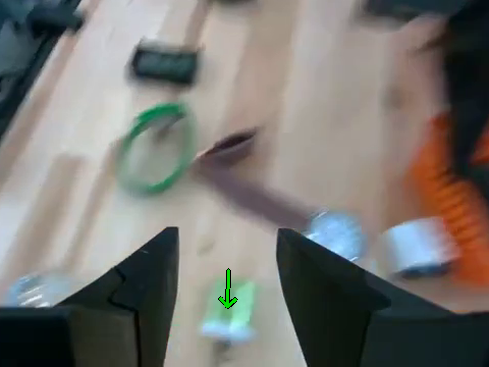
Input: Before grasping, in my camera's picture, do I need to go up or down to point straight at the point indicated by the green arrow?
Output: Down
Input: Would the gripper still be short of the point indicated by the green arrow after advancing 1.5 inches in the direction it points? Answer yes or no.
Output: Yes
